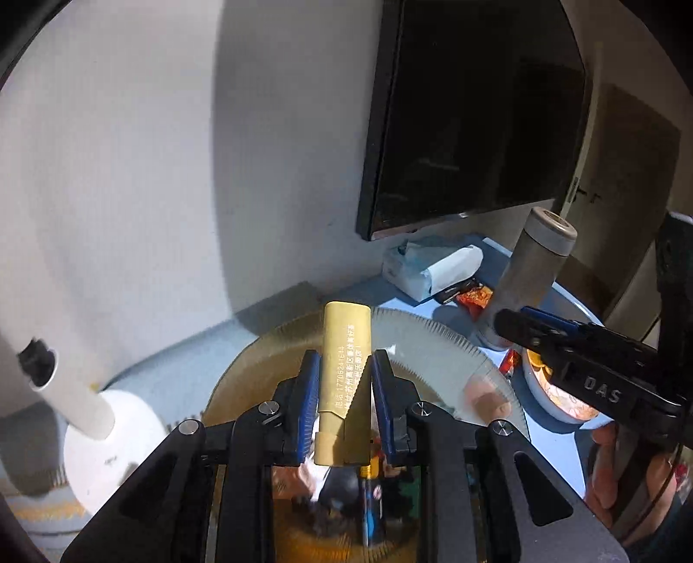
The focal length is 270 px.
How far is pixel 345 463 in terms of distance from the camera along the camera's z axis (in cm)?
9.1

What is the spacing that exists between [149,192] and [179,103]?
7.6 cm

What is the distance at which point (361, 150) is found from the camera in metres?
0.269

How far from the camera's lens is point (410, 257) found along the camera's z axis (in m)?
0.384

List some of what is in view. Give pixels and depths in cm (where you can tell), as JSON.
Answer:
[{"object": "tan stick-shaped tube", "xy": [347, 347], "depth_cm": 12.0}, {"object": "blue bench", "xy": [390, 295], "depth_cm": 40.5}, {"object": "glass bowl", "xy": [433, 347]}]

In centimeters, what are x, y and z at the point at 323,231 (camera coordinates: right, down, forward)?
(-2.3, -6.8, 30.9)

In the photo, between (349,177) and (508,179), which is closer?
(349,177)

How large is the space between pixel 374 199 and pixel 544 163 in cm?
49.3

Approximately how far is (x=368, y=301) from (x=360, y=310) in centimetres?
25.7

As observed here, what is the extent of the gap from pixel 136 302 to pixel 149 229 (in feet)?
0.256

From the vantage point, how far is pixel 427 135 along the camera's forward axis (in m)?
0.173

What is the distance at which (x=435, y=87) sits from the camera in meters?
0.149

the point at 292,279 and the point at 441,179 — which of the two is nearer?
the point at 441,179

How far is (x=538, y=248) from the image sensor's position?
0.788 feet

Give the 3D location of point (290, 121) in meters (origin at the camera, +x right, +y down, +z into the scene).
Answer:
(-0.048, -0.152, 0.204)

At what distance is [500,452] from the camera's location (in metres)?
0.051

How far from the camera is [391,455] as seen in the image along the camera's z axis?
0.209ft

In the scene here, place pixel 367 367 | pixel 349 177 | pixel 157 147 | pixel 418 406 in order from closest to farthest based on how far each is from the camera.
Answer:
pixel 418 406, pixel 367 367, pixel 157 147, pixel 349 177
